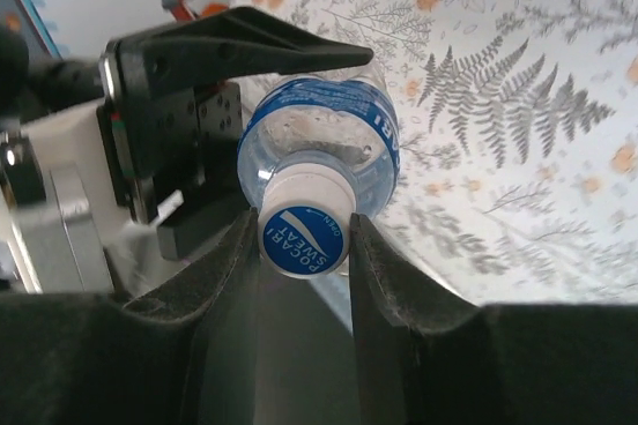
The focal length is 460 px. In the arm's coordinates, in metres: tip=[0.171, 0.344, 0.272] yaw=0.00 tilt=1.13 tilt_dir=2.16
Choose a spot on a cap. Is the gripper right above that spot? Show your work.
Cap: pixel (302, 247)
Going straight down, the gripper lands at: (591, 186)
Gap right in the picture ≈ 0.009 m (measured in the arm's xy plane; from this camera angle, the point appears left of the landing spot)
Gap up in the picture ≈ -0.006 m
Picture right, in the arm's axes = (cos(yaw), sin(yaw)) = (cos(0.00), sin(0.00)) = (1.000, 0.000)
Picture up, in the arm's axes = (-sin(yaw), cos(yaw)) = (0.000, 1.000)
Move = gap right × picture right + gap up × picture up = 0.009 × (1.000, 0.000) + (-0.006) × (0.000, 1.000) = (0.009, -0.006) m
Target = tip + move = (0.171, 0.344) + (0.009, -0.006) = (0.180, 0.338) m
Distance to move = √(0.009² + (-0.006)²) = 0.011 m
Lined up (within 0.02 m)? 0.011 < 0.02, so yes
